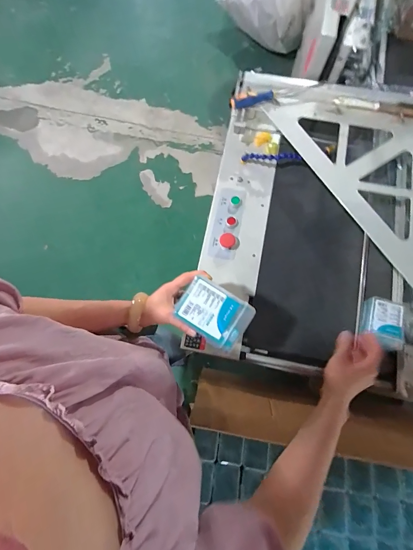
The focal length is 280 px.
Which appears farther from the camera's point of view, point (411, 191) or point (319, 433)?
point (411, 191)

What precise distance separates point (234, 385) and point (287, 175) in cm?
56.1

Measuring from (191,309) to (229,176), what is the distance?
0.485 metres

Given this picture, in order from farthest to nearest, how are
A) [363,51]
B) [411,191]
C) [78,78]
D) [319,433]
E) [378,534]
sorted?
[78,78]
[363,51]
[411,191]
[378,534]
[319,433]

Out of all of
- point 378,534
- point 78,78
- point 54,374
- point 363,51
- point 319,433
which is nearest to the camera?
point 54,374

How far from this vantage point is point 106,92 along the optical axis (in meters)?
1.756

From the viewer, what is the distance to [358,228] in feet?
2.216

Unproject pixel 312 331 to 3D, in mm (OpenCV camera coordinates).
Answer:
(250, 132, 646)

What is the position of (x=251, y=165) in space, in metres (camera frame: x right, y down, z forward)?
(0.124, -0.299, 0.762)

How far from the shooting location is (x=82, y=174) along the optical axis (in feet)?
5.285

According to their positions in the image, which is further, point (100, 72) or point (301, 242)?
point (100, 72)

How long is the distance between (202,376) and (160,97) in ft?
5.580

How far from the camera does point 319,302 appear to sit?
0.667m

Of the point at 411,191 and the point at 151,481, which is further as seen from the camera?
the point at 411,191

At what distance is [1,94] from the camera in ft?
5.811

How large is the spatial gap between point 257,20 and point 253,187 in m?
1.741

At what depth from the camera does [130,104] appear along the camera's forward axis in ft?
5.679

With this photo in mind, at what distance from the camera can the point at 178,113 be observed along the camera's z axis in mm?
1713

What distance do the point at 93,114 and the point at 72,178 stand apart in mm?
440

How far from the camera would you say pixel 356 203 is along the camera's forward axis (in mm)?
670

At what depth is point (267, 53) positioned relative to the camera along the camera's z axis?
194.9 cm

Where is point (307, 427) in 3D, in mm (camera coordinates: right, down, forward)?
(154, 231, 415)

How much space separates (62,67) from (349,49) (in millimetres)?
1805
